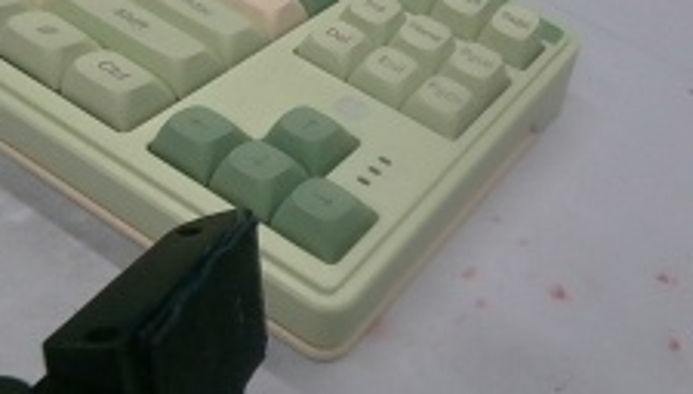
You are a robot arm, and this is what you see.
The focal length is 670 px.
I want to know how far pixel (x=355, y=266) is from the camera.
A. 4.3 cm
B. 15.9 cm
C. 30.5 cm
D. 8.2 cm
B
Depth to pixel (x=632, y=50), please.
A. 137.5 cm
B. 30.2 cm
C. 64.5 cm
B
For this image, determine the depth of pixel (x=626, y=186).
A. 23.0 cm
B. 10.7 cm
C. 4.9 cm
A
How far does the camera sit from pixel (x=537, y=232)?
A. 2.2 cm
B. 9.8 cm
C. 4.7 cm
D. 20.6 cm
D
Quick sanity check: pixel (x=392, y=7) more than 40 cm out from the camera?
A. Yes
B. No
B
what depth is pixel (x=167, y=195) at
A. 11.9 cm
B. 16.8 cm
B
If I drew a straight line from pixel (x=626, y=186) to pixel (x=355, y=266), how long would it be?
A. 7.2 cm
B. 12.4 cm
B
